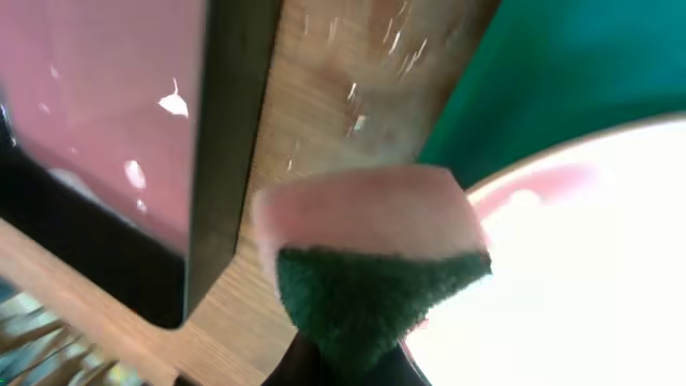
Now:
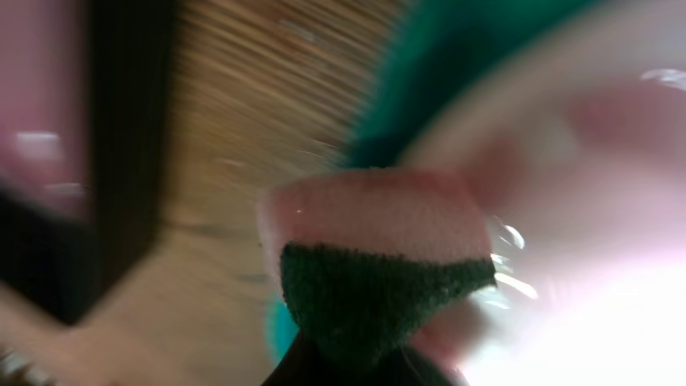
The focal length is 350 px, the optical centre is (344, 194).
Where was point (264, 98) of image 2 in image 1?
[324, 149]
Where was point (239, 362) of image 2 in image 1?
hidden
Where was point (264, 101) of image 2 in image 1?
[324, 151]
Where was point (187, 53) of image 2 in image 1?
[261, 113]
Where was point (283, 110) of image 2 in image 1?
[340, 159]
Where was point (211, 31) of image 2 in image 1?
[282, 98]
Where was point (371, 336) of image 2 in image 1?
on the gripper
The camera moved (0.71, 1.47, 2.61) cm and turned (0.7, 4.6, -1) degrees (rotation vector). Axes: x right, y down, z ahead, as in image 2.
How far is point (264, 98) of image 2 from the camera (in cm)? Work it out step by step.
In image 1: (324, 149)
Lens distortion: small
Without the rotation = (324, 149) rotated by (-0.7, -4.6, 1) degrees = (296, 152)
Parallax in y = 152 − 98 = 54 px
Pixels from centre = 152 − 194 = -42 px
Depth = (focal length × move down − pixels from centre × move ahead) ÷ parallax = (350 × 1.47 − (-42) × 2.61) ÷ 54 = (514.5 − (-109.62)) ÷ 54 = 624.12 ÷ 54 = 11.6 cm
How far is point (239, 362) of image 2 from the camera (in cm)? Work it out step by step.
In image 1: hidden, so can't triangulate
Depth ≈ 18.2 cm
